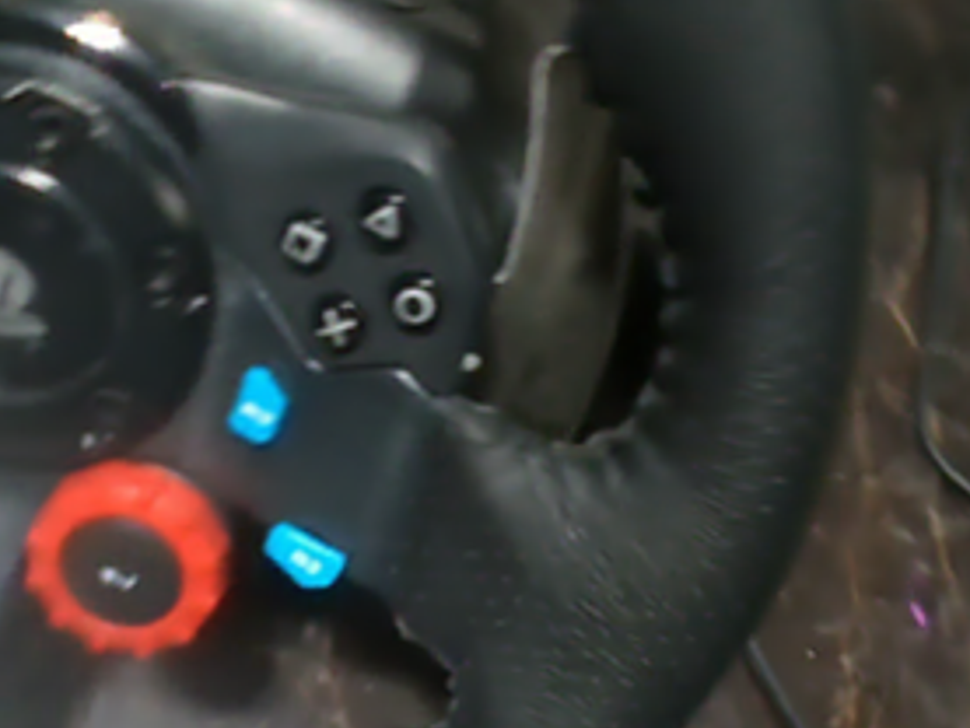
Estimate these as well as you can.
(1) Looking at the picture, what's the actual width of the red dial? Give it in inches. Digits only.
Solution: 1.4
